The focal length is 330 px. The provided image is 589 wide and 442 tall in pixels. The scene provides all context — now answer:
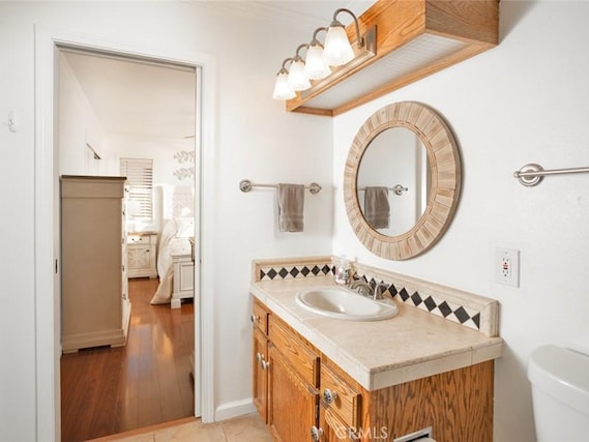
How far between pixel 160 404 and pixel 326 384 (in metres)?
1.49

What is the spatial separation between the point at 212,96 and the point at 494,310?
1.73m

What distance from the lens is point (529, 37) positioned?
1144 mm

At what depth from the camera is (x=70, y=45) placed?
1.61 metres

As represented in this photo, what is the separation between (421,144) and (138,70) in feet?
8.65

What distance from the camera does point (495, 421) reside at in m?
1.23

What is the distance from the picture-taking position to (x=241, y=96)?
1978 millimetres

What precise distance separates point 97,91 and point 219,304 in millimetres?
2928

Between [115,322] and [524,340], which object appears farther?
[115,322]

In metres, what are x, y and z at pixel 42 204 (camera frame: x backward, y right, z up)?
(-1.56, -1.24, 0.08)

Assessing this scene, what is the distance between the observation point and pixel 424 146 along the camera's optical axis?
1.49 m

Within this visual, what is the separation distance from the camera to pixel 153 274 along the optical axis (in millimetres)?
5670

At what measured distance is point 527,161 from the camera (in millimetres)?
1149

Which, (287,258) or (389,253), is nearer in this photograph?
(389,253)

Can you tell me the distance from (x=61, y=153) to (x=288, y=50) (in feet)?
6.63

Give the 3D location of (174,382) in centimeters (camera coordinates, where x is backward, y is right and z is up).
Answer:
(-241, -90, -120)

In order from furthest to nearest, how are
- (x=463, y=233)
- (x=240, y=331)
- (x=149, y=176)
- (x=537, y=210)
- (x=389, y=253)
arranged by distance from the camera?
1. (x=149, y=176)
2. (x=240, y=331)
3. (x=389, y=253)
4. (x=463, y=233)
5. (x=537, y=210)

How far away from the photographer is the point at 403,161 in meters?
1.63

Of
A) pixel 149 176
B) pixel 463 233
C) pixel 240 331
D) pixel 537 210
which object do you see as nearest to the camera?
pixel 537 210

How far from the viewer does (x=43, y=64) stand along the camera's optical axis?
1.55m

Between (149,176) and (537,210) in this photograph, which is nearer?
(537,210)

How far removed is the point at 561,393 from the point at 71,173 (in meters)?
3.66

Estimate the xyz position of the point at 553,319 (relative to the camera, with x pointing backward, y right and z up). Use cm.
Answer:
(-108, 82, -31)
